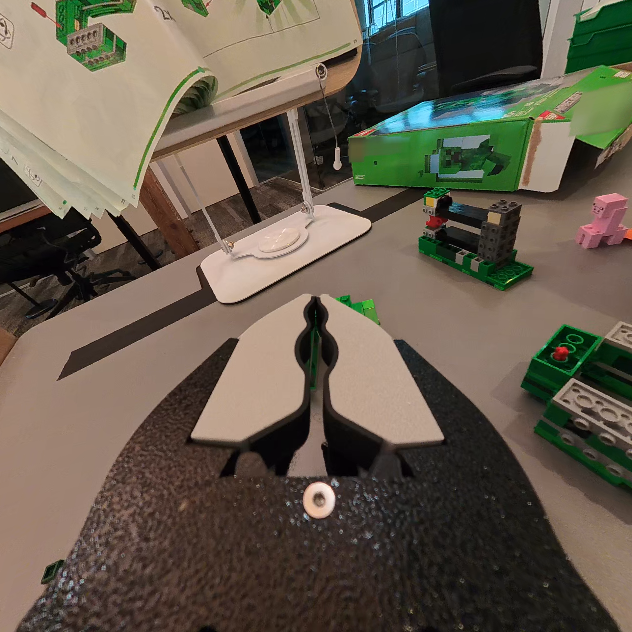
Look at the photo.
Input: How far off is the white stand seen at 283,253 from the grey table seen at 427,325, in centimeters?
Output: about 21.0 centimetres
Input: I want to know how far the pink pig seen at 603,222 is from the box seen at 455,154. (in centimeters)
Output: about 19.1 centimetres
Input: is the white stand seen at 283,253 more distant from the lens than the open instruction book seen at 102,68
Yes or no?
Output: yes
